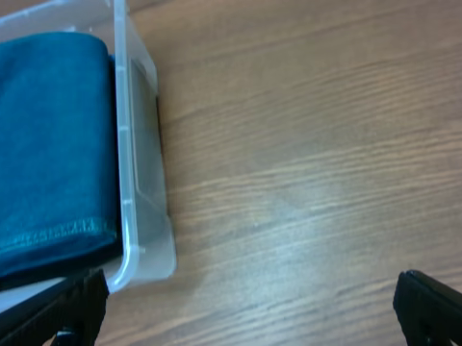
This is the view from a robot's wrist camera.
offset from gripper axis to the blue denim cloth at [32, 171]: 23.1 cm left, then 6.4 cm down
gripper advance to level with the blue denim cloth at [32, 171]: 22.3 cm
